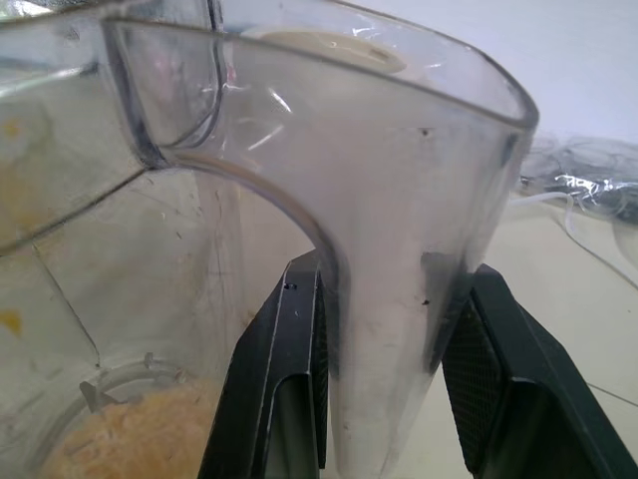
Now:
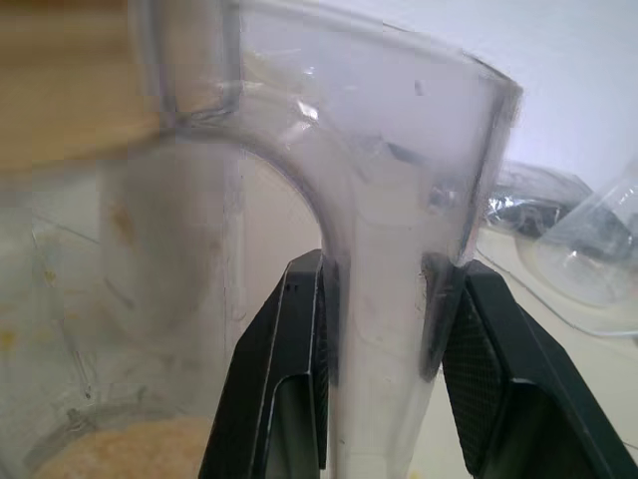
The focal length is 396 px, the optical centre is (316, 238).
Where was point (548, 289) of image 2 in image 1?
out of view
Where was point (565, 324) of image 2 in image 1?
out of view
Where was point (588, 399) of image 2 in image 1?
on the gripper
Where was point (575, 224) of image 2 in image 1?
out of view
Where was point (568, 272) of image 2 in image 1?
out of view
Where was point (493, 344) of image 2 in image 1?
on the gripper
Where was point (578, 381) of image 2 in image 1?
on the gripper
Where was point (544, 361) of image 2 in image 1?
on the gripper
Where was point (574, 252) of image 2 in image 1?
out of view
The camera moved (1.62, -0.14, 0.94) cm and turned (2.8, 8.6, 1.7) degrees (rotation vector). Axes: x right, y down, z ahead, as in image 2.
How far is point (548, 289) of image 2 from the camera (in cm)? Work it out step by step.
Same point in image 1: out of view, so can't triangulate
Depth by eye ≈ 38.0 cm
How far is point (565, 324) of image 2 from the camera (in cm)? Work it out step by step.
Same point in image 1: out of view, so can't triangulate
Depth by eye ≈ 34.6 cm
